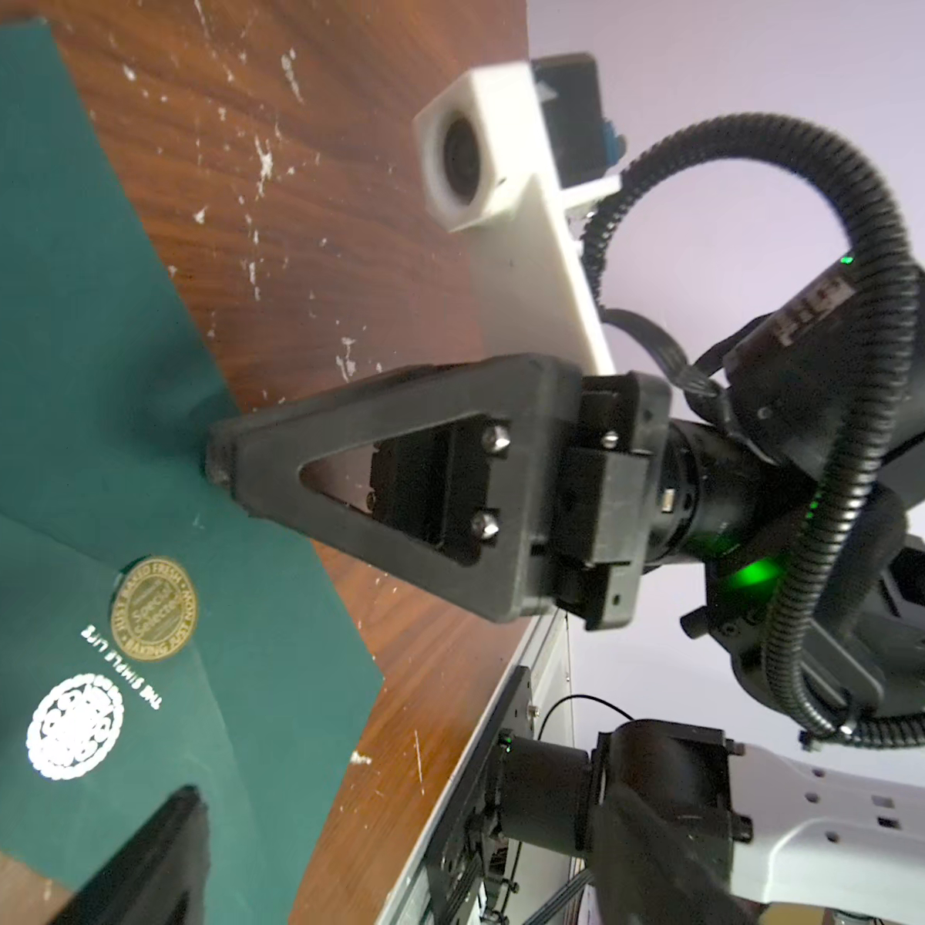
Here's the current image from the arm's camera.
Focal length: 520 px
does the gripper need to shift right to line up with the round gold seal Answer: no
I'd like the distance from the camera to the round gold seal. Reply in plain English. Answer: The depth of the round gold seal is 5 in.
